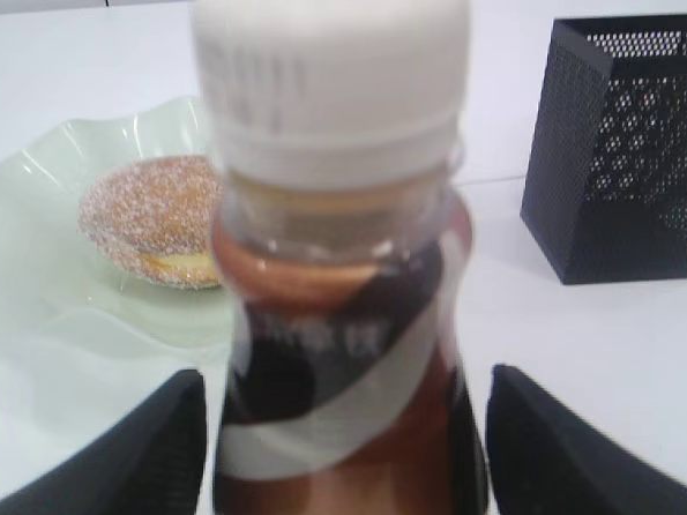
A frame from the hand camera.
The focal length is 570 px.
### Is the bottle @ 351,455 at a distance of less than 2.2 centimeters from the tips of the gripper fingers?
Nope.

